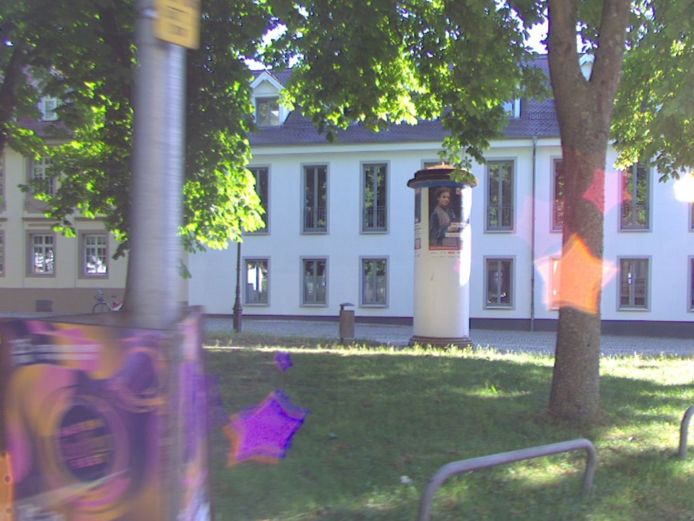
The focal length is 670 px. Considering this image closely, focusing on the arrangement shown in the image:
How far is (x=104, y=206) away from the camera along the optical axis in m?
16.0

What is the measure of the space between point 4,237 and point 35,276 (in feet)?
7.50

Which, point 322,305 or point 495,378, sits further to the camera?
point 322,305

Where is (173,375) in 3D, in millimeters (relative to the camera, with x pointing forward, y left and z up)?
(7167, 1858, -1185)

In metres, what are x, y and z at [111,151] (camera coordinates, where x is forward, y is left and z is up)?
(14.03, 4.81, 2.13)

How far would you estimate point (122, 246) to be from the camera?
569 inches

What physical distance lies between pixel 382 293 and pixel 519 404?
1992cm

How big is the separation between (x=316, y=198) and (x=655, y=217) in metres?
15.4

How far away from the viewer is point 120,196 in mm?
14132

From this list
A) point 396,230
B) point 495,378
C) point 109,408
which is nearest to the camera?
point 109,408

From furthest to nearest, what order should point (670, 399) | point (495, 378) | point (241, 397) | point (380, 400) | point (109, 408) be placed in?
point (495, 378) > point (670, 399) > point (380, 400) > point (241, 397) > point (109, 408)

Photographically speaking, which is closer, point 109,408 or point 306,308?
point 109,408

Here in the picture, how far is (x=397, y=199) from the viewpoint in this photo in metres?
26.8

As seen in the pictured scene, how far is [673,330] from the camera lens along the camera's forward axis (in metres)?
24.2

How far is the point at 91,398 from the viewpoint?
5.92 m

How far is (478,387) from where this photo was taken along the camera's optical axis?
786 centimetres

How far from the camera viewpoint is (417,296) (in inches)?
627

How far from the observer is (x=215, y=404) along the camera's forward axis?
5981mm

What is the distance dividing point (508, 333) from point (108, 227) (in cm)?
1300

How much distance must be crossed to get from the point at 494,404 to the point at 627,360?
244 inches

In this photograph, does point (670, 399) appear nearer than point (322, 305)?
Yes

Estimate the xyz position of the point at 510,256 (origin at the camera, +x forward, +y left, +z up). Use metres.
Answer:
(25.71, -6.33, 0.14)

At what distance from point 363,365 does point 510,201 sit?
18.4 m
